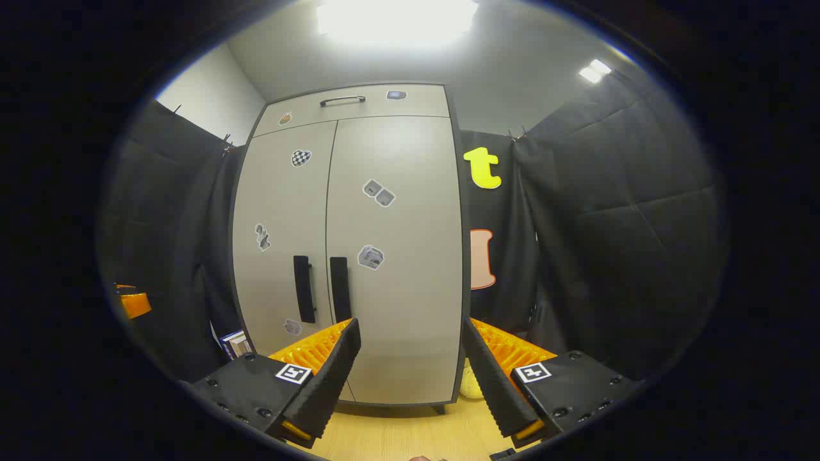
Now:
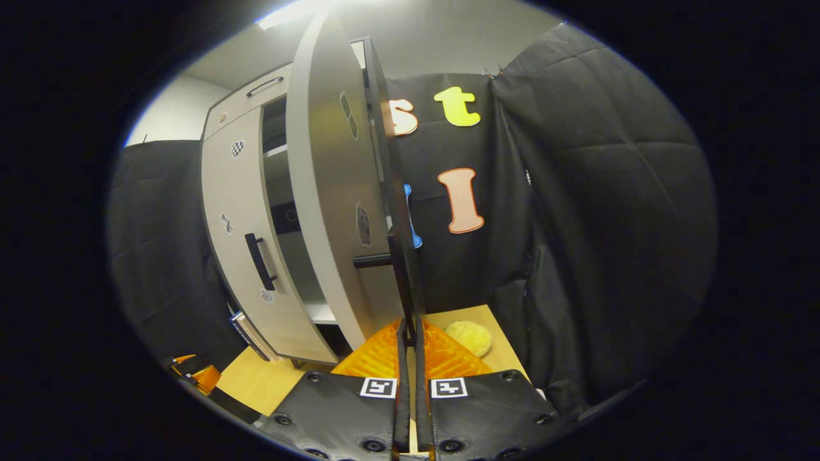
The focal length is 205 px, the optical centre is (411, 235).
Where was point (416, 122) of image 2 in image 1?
hidden
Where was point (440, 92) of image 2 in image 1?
[469, 151]
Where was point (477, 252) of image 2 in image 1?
[486, 308]
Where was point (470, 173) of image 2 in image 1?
[488, 234]
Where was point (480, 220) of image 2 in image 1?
[493, 278]
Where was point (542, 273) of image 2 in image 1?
[543, 326]
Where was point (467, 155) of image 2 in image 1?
[487, 217]
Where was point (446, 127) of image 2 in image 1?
[471, 187]
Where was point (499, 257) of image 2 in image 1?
[504, 312]
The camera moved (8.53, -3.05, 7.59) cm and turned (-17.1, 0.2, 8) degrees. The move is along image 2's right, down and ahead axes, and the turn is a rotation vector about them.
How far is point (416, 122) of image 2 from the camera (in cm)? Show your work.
In image 1: hidden, so can't triangulate
Estimated depth ≈ 73.7 cm
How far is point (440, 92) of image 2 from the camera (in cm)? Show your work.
In image 1: (469, 151)
Lens distortion: too large to triangulate
Estimated depth ≈ 71.1 cm
